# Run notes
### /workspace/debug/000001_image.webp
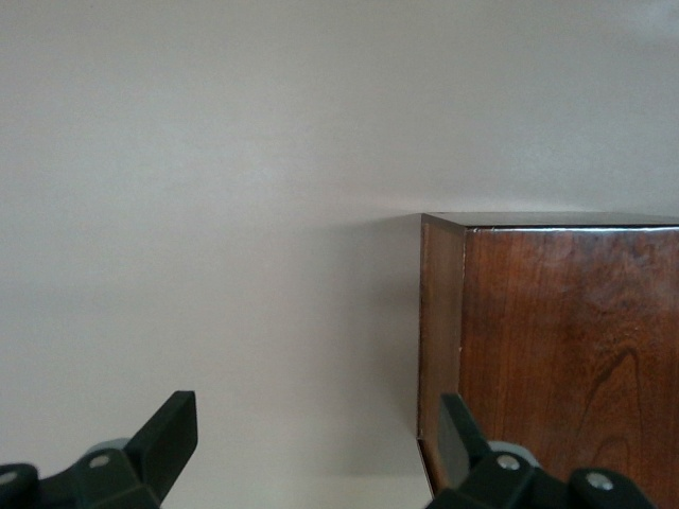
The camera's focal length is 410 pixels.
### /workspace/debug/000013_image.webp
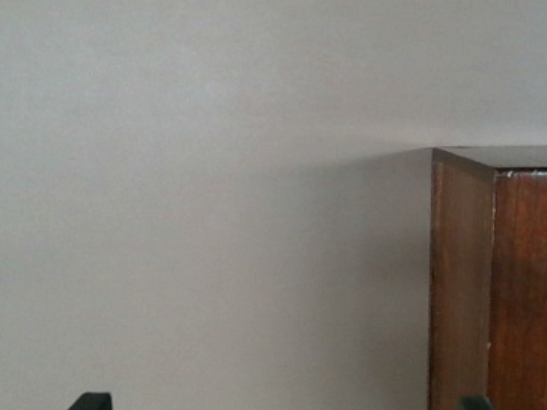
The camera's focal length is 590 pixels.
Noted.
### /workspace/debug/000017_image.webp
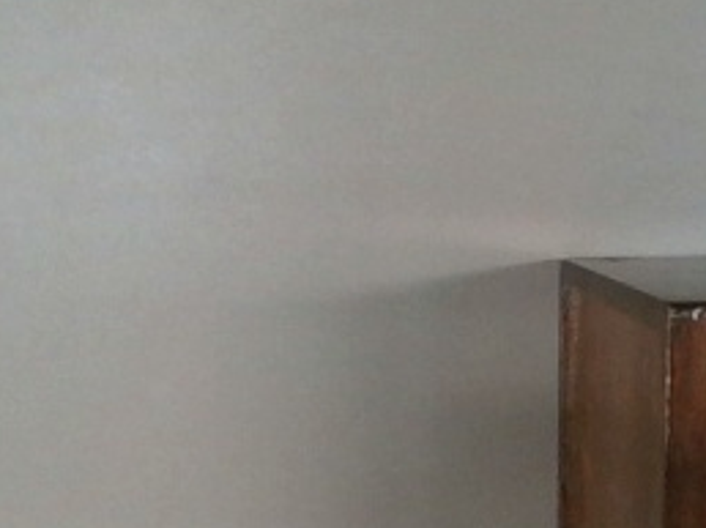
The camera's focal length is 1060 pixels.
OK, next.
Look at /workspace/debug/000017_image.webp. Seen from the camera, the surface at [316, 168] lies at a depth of 56.7 cm.
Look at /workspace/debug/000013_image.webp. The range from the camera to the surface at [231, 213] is 58.4 cm.
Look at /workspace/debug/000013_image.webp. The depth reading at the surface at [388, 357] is 59.2 cm.
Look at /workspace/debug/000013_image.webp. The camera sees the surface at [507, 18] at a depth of 53.3 cm.
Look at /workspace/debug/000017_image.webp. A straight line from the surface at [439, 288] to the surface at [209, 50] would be 17.4 cm long.
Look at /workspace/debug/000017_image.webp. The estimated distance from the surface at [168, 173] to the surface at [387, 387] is 16.3 cm.
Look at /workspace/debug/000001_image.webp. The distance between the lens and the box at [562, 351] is 38.1 cm.
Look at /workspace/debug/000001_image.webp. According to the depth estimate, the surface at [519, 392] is 38.8 cm from the camera.
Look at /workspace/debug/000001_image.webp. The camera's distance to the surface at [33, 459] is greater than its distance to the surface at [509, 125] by 8.3 cm.
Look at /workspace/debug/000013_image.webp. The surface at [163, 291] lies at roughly 60.3 cm from the camera.
